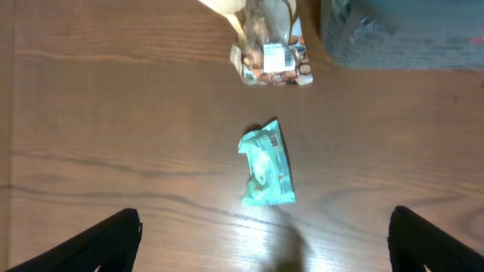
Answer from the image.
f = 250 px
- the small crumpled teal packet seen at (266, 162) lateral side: right
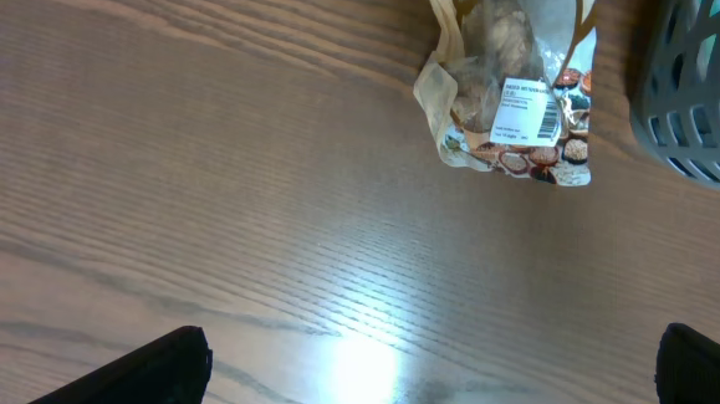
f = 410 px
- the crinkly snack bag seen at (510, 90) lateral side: right
